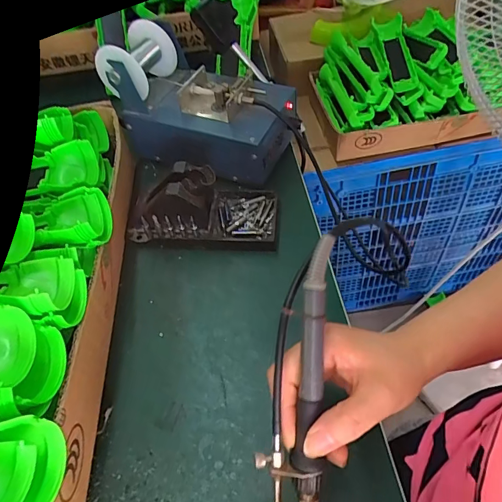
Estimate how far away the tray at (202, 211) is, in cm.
44.3
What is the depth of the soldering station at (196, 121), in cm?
49.0
